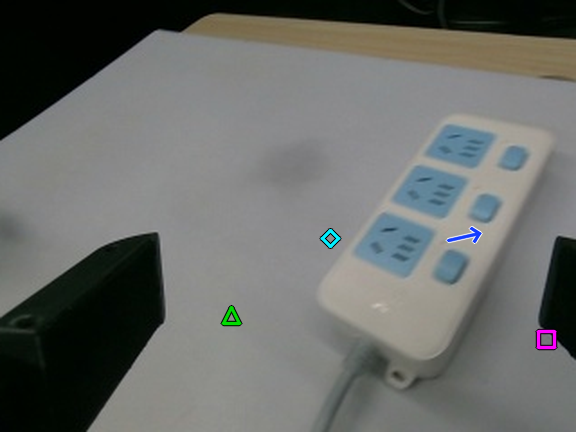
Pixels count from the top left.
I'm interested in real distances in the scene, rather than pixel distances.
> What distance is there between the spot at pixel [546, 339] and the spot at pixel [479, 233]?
60mm
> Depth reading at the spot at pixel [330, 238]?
260mm
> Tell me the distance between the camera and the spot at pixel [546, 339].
183mm
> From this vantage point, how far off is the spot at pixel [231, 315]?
247mm
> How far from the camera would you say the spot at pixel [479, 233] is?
198mm
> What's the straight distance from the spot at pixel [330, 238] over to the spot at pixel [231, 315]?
80mm
